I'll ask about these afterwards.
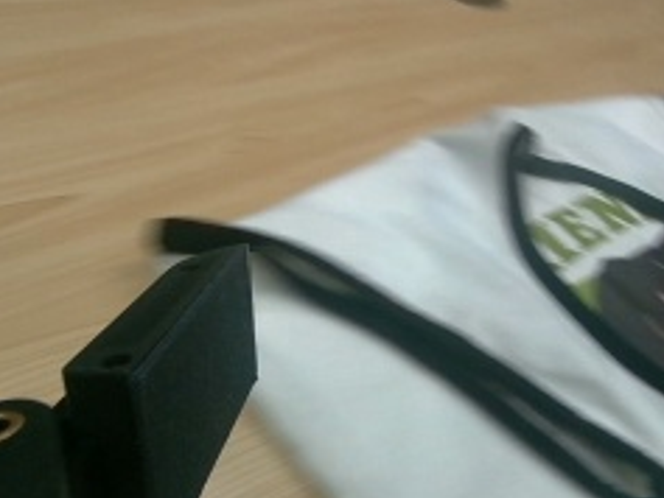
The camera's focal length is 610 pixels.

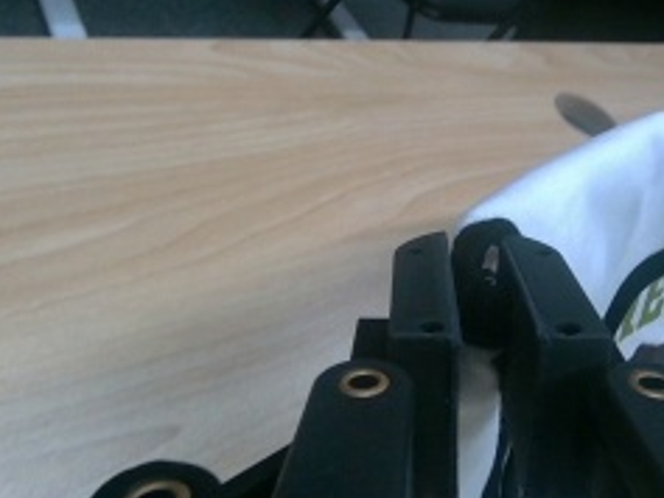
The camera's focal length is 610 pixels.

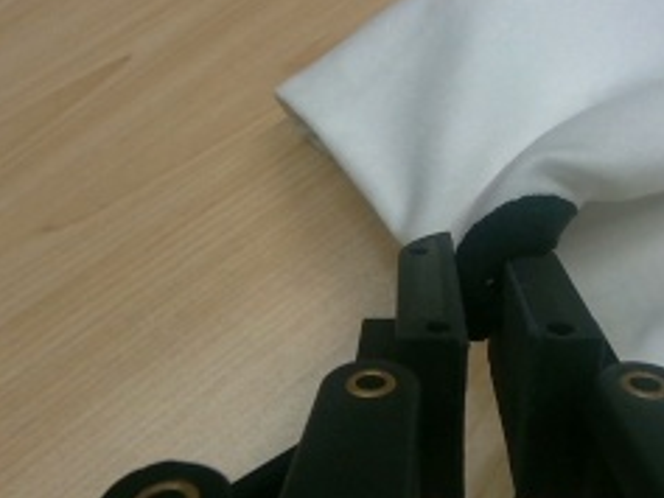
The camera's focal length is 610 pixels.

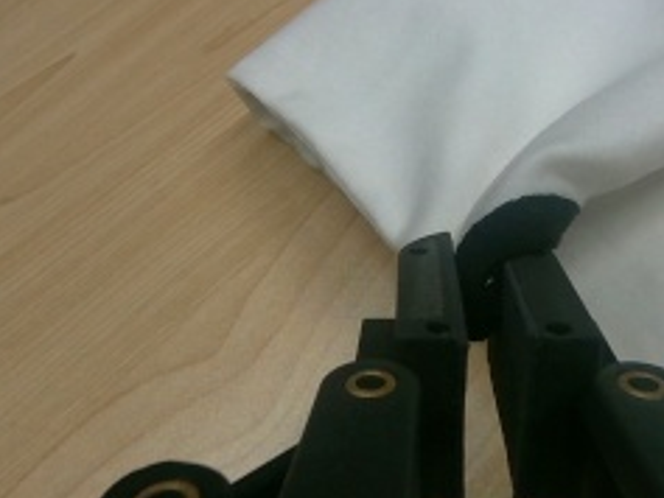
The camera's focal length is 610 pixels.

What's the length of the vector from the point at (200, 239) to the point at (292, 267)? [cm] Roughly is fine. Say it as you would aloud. three centimetres
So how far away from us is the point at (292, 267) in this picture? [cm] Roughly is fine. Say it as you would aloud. eighteen centimetres
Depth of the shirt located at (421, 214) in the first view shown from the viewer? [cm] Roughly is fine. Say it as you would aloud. twenty-four centimetres
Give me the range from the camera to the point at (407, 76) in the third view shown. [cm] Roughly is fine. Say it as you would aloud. sixteen centimetres
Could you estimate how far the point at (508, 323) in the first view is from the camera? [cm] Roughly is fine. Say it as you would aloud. twenty-one centimetres
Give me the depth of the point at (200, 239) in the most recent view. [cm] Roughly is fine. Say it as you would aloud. nineteen centimetres
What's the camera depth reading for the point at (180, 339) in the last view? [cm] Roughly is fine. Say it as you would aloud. seventeen centimetres
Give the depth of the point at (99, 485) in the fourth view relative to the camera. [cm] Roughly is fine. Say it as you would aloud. sixteen centimetres
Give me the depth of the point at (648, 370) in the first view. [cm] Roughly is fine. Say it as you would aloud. twenty centimetres
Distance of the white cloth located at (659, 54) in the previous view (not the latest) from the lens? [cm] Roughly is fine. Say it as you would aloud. thirteen centimetres
